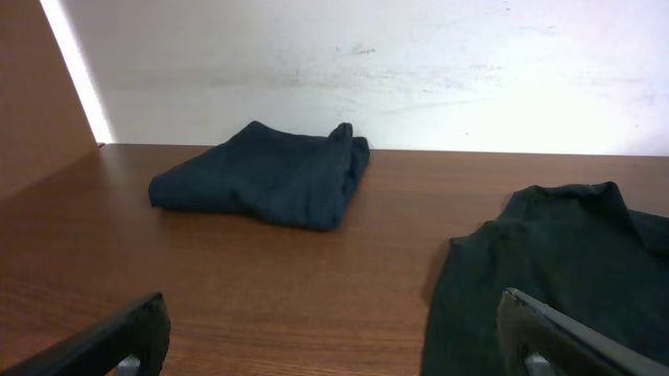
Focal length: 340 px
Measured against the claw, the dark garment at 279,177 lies left.
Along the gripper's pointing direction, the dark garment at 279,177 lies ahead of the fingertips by 36 centimetres.
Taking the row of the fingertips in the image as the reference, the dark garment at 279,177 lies above it.
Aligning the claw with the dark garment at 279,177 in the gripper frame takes 8 centimetres to the left and 12 centimetres down.
